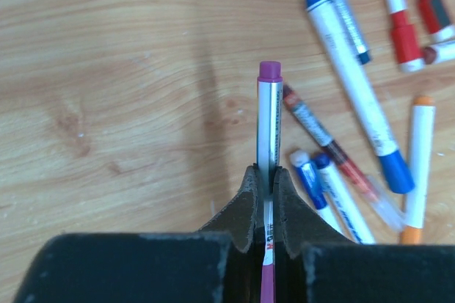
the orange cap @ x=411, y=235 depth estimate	22.5 centimeters
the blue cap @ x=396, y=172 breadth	1.6 centimeters
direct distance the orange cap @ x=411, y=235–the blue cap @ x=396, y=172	5.1 centimeters
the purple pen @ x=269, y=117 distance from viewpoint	12.7 centimeters
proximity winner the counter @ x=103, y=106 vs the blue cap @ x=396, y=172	The counter
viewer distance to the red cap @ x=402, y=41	21.0 centimeters
